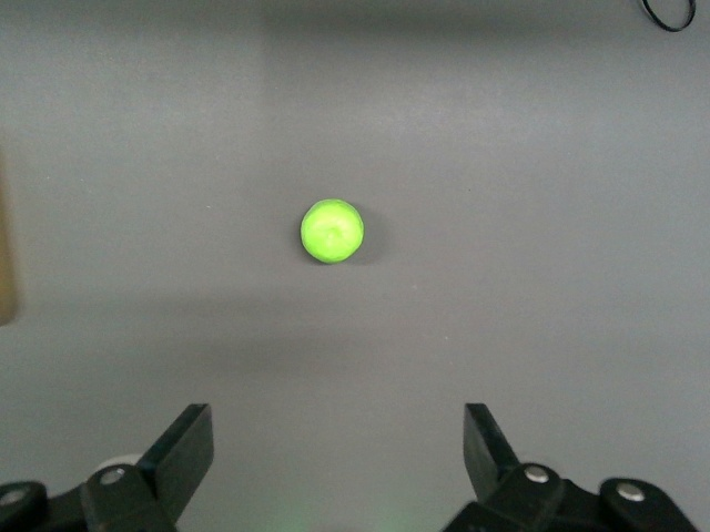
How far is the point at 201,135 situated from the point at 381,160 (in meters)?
0.231

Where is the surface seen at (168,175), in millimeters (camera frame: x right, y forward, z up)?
(-246, 555, 120)

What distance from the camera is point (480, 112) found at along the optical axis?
21.43 inches

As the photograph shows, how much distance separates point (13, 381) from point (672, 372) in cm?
95.3

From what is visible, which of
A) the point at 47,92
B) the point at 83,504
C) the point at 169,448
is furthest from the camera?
the point at 47,92

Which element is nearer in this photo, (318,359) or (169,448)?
(169,448)

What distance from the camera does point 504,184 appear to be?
1.846 ft

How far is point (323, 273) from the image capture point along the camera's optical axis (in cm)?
58.3

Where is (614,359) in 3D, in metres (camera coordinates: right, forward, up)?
(0.370, 0.614, -0.133)

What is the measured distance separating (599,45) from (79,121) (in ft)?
2.173

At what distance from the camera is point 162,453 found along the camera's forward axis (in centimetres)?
11.9

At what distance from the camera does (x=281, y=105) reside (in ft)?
1.768

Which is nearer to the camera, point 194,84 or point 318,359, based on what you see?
point 194,84

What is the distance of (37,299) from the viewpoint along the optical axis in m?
0.586

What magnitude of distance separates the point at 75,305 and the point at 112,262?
3.30 inches

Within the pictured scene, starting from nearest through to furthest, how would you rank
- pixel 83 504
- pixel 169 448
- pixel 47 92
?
1. pixel 83 504
2. pixel 169 448
3. pixel 47 92

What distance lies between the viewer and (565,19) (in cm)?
52.5

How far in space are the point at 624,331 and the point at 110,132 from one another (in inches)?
29.36

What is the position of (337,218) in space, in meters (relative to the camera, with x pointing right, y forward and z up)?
(-0.024, 0.504, 0.057)

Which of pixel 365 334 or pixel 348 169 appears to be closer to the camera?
pixel 348 169

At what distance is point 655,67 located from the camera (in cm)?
53.7

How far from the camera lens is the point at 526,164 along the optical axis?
0.558m

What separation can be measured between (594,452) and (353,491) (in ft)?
1.214
